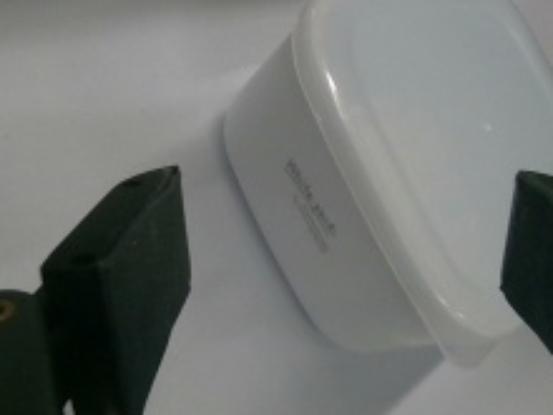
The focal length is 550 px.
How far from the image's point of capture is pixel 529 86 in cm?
19.7

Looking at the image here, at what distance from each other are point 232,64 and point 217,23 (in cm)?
1.7

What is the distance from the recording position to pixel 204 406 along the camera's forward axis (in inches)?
6.37

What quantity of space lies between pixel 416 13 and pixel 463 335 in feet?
0.328

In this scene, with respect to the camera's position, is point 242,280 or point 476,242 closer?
point 476,242

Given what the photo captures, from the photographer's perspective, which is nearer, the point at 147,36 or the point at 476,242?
the point at 476,242

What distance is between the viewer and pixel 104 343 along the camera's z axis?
2.96 inches

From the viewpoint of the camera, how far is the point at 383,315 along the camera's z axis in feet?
0.517

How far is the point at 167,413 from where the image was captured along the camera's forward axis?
0.511 feet

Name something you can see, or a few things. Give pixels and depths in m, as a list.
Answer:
- box [408,147]: 0.149 m

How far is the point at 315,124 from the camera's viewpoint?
14.8 centimetres

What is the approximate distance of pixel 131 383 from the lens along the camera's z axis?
0.079 m

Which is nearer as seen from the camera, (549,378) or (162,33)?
(162,33)

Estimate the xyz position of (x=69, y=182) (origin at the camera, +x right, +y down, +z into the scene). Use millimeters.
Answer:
(-60, -7, 164)

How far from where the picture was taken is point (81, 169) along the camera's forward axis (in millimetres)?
167

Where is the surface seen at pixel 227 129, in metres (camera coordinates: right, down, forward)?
(-0.017, -0.027, 0.192)

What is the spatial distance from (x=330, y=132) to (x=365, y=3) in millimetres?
44

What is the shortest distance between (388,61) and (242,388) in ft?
0.355
